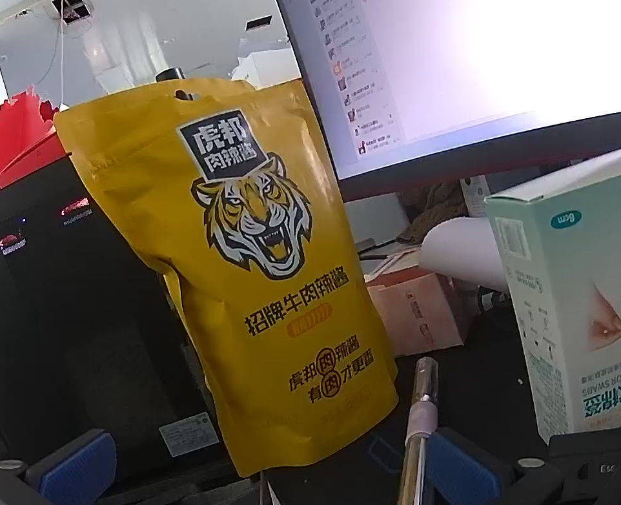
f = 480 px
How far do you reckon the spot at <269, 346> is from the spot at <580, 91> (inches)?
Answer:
8.6 in
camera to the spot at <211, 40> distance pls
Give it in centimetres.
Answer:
334.9 cm
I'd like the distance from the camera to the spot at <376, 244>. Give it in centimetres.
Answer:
80.9 cm
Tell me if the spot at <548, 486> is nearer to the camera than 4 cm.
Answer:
nope
